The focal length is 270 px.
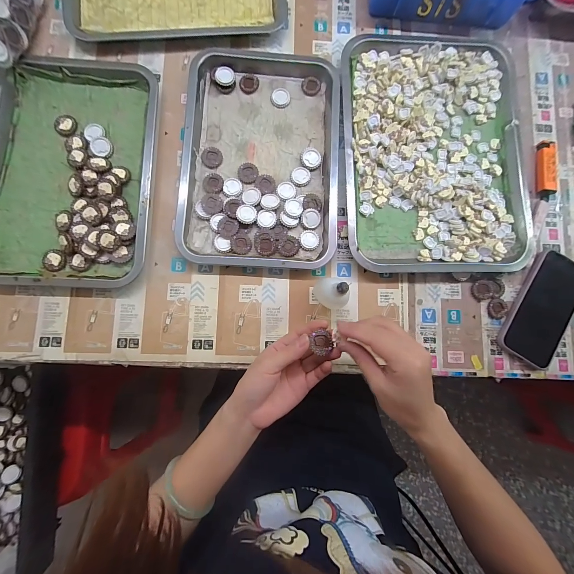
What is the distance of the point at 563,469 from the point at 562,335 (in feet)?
4.034

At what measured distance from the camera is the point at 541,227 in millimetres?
395

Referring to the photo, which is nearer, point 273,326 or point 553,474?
point 273,326

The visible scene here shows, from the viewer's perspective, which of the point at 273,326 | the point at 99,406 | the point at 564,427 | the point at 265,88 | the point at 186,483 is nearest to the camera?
the point at 186,483

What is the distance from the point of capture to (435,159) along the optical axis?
15.59 inches

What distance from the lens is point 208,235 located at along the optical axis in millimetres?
365

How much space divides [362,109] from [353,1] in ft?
0.671

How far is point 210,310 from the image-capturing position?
35.8 cm

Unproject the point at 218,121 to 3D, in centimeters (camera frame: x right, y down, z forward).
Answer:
(-10.0, -24.0, 38.7)

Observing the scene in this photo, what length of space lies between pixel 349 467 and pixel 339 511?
258mm

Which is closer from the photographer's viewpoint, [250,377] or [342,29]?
[250,377]

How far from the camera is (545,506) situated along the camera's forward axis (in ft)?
3.576

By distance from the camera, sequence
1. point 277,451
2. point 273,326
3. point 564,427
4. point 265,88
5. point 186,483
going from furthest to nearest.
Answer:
1. point 564,427
2. point 277,451
3. point 265,88
4. point 273,326
5. point 186,483

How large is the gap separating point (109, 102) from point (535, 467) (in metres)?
1.780

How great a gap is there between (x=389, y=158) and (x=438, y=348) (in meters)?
0.276

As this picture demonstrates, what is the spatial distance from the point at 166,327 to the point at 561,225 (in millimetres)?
594

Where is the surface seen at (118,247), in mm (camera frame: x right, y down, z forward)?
(-218, -51, 344)

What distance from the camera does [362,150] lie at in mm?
374

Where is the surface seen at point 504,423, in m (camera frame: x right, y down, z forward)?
(0.877, 0.550, 1.071)

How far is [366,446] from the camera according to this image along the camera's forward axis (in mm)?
465

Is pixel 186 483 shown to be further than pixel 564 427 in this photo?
No

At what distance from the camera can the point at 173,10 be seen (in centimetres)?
40.1

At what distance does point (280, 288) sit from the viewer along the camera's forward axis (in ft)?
1.199
